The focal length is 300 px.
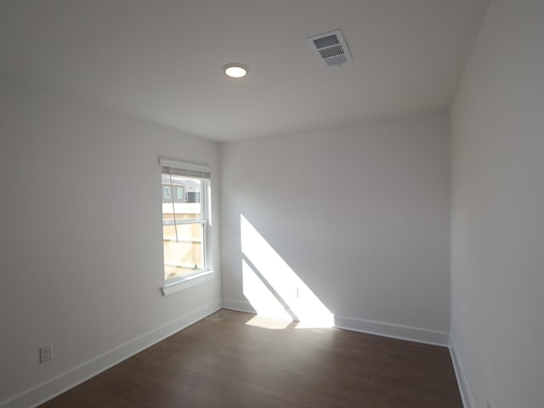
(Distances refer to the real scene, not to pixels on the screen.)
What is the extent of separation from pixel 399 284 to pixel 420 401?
48.0 inches

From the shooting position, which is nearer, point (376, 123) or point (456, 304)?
point (456, 304)

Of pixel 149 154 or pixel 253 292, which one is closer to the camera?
pixel 149 154

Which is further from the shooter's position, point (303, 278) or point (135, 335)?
point (303, 278)

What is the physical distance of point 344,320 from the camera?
3516mm

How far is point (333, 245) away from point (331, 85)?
1917mm

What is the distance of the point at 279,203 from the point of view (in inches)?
153

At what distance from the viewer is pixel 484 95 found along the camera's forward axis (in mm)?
1520

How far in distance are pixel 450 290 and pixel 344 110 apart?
2.12m

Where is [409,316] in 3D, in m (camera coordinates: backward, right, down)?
(-3.21, 1.49, 1.22)

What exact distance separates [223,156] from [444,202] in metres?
2.85

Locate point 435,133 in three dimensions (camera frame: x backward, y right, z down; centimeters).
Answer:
(-305, 168, -72)

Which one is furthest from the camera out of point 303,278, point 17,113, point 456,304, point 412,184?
point 303,278

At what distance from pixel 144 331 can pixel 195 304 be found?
2.67ft

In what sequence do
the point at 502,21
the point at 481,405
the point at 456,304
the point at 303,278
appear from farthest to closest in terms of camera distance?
the point at 303,278 → the point at 456,304 → the point at 481,405 → the point at 502,21

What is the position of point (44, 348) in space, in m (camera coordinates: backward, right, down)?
(-2.28, -1.75, 1.11)

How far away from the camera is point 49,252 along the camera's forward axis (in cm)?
233

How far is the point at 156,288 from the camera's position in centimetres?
330

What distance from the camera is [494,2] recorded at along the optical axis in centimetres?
129

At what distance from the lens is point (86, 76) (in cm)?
210

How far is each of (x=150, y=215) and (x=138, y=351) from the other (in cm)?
140

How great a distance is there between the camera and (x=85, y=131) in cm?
260

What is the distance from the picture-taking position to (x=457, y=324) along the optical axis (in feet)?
8.45
